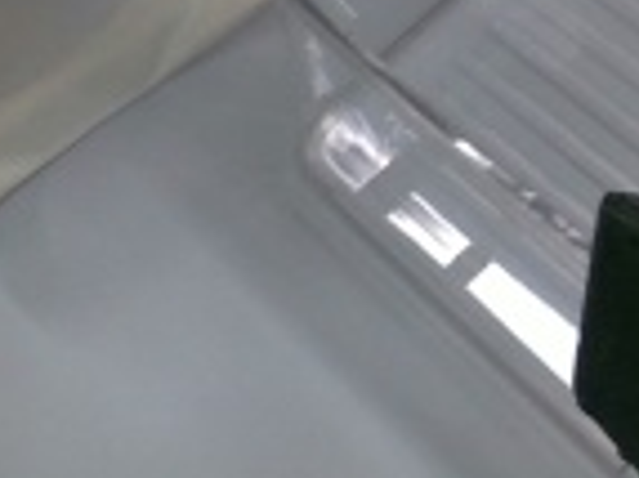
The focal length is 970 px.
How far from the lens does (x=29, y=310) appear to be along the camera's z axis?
199mm

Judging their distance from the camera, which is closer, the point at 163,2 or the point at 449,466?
the point at 449,466

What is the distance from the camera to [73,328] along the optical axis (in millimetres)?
198

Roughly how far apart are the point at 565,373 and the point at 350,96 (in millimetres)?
69

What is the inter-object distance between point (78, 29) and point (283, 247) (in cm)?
7.2

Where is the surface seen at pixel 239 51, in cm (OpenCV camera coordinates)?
(-1.8, -4.1, 21.4)

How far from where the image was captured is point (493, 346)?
7.67 inches

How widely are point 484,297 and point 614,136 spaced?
4.2cm

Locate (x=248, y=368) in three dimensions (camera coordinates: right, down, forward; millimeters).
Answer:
(-15, 25, 195)

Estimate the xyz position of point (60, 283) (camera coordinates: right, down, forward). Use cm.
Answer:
(-5.5, 1.0, 20.1)

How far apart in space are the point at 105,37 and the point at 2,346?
71mm

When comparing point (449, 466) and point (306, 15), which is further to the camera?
point (306, 15)

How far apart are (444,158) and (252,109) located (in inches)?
1.61

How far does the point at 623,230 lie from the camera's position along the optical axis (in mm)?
96

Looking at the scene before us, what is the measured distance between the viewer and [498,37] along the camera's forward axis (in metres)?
0.212

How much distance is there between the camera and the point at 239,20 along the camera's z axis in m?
0.211

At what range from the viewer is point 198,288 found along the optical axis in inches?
7.87

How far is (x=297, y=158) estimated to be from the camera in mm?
207

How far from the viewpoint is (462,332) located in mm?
196

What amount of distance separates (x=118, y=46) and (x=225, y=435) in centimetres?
8.6
